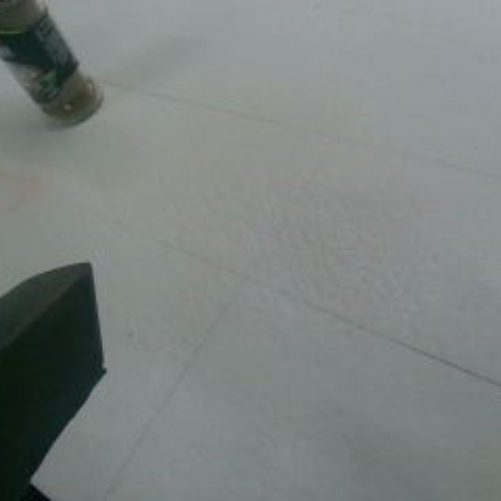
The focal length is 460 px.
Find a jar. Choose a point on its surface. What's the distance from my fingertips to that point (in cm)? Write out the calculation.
Where the fingertips would meet: at (316, 276), depth ≈ 11.2 cm
Jar: at (13, 21), depth ≈ 24.0 cm
Ahead = object depth − fingertip depth = 24.0 − 11.2 = 12.8 cm
Right of the fingertips ≈ -15.2 cm
Down from the fingertips ≈ -12.8 cm
Straight-line distance = √(ahead² + right² + down²) = √(12.8² + (-15.2)² + (-12.8)²) = 23.6 cm
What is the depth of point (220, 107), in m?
0.272
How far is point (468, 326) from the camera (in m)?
0.173
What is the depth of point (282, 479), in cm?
15.6
